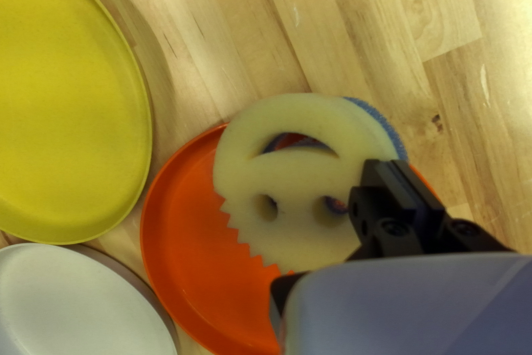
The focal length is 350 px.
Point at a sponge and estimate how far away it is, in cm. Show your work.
Position in the image: (284, 181)
Endpoints: (255, 255), (341, 97)
Span in pixels = sqrt((341 - 255)^2 + (255 - 97)^2) = 180 px
True span: about 9.5 cm
Depth = focal length * true span / span in pixels = 350 * 9.5 / 180 = 18.5 cm
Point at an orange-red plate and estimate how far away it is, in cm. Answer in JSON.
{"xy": [210, 281], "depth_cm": 33.3}
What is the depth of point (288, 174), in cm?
17.0
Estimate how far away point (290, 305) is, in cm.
7.6
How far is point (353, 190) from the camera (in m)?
0.145
